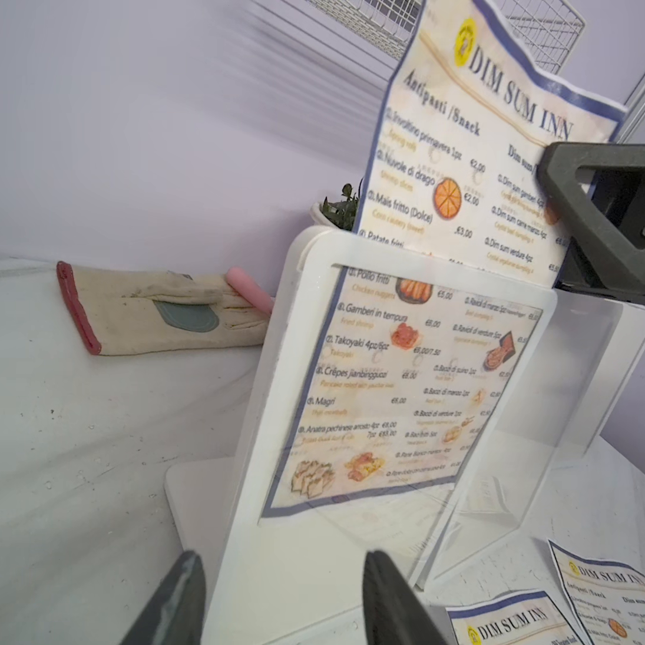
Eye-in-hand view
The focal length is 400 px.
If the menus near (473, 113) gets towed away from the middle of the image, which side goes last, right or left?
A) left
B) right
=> A) left
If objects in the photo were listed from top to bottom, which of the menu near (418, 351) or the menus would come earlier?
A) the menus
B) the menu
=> A) the menus
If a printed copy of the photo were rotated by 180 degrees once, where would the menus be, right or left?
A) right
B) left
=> B) left
